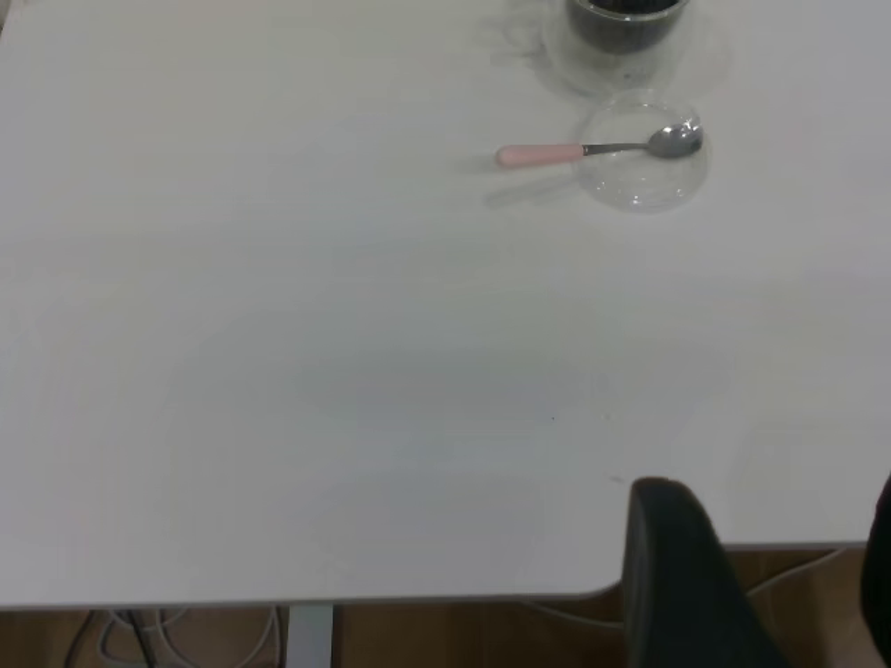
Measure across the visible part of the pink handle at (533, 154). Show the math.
Physical size ≈ 5.7 cm
Edges: (496, 158), (582, 150)
Size in the image = √((582 - 496)² + (158 - 150)²) = 86 px
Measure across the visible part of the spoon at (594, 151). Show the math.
Physical size ≈ 13.4 cm
Edges: (499, 164), (702, 137)
Size in the image = √((702 - 499)² + (164 - 137)²) = 205 px
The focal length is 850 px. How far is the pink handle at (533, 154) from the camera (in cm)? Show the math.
Distance = focal length · physical size / size in the image = 850 · 5.7 / 86 = 56.3 cm
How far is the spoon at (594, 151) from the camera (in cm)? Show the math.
Distance = focal length · physical size / size in the image = 850 · 13.4 / 205 = 55.6 cm
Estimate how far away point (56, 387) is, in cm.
49.8
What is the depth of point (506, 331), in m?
0.51
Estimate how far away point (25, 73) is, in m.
0.60
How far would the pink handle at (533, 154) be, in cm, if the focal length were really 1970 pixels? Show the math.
Distance = focal length · physical size / size in the image = 1970 · 5.7 / 86 = 130.6 cm
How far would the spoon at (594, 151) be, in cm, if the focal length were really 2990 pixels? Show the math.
Distance = focal length · physical size / size in the image = 2990 · 13.4 / 205 = 195.4 cm
